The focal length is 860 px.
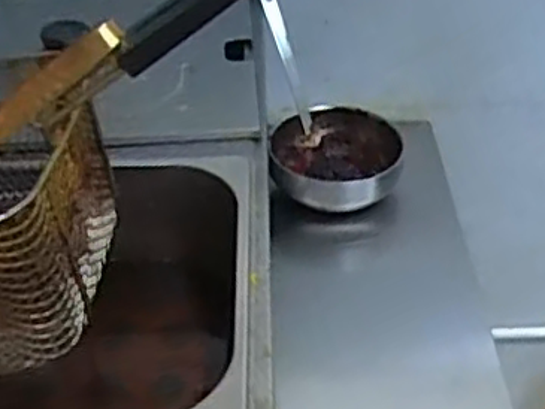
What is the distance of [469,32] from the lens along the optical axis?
953 millimetres

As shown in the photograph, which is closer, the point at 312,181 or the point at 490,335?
the point at 312,181

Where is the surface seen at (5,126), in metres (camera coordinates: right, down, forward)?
(-0.140, -0.042, 0.464)

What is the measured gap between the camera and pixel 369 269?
3.520 ft

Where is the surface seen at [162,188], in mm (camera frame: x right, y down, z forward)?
(-85, -13, 678)

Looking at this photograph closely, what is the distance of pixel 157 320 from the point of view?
0.711 meters

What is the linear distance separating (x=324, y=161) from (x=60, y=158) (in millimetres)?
455

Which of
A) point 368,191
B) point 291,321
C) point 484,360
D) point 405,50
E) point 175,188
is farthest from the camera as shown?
point 484,360

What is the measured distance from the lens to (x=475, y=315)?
3.844 feet

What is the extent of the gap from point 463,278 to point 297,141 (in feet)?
1.141

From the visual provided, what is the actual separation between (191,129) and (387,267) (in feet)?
1.522

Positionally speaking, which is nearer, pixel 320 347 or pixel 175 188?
pixel 175 188

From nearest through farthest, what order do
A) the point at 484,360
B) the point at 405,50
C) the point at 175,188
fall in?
the point at 175,188 → the point at 405,50 → the point at 484,360

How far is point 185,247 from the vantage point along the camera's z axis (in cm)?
70.9

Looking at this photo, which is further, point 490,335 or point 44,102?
point 490,335

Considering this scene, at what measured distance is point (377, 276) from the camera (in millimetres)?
1089

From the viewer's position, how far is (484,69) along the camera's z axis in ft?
3.213

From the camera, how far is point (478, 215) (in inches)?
41.97

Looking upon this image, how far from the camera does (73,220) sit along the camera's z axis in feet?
1.609

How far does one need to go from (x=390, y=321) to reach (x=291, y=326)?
0.138 metres

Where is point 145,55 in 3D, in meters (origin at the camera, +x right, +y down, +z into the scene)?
(-0.062, -0.073, 0.424)

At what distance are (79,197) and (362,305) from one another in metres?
0.688

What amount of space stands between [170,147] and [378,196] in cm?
24.8
